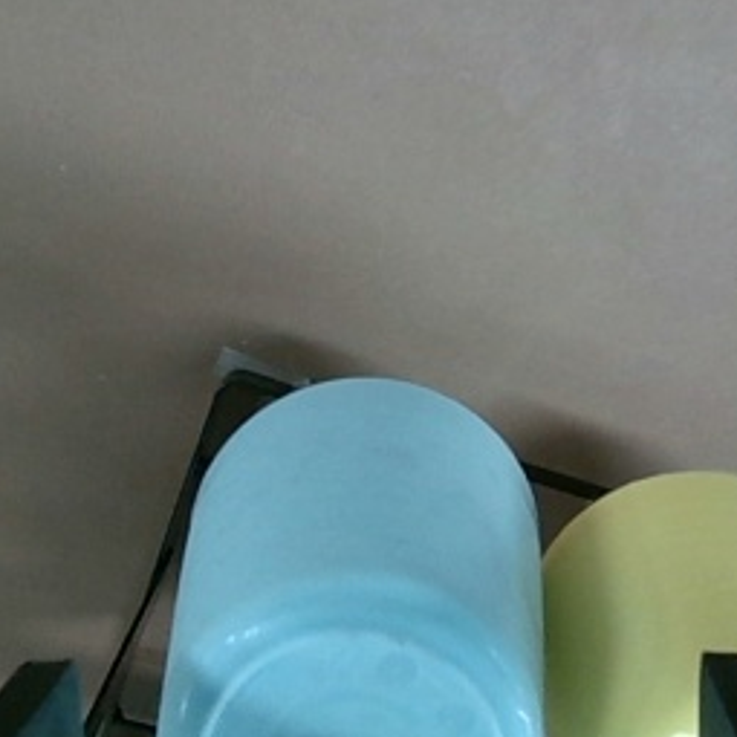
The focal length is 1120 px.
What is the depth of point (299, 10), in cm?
30.4
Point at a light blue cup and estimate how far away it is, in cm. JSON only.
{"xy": [351, 695], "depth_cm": 16.2}
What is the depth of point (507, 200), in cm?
31.6
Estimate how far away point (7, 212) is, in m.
0.303
